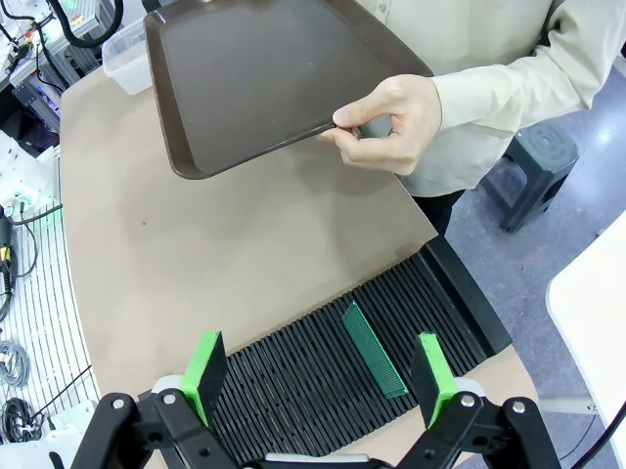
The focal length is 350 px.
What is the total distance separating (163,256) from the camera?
54.5 centimetres

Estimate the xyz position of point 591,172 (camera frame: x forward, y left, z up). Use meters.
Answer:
(1.424, -1.486, 0.377)

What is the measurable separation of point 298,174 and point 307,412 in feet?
1.208

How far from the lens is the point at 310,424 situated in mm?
411

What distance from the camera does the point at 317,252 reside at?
52.0 cm

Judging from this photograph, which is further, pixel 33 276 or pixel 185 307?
pixel 33 276

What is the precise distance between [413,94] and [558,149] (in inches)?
45.73

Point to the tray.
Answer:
(265, 79)

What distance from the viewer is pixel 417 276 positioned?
47.1 centimetres

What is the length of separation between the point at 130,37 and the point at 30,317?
0.766 meters

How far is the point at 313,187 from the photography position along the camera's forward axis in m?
0.562

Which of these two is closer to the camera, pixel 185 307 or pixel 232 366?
pixel 232 366

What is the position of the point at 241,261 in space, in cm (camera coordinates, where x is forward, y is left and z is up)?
(52.7, 10.9, -2.8)

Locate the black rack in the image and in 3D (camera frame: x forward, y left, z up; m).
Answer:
(285, 386), at (0.434, 0.036, -0.188)

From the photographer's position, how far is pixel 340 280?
1.641ft

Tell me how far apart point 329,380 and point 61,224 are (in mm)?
800

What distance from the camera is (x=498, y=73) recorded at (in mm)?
341

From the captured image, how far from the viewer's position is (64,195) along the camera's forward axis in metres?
0.629

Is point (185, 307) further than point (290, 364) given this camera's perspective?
Yes
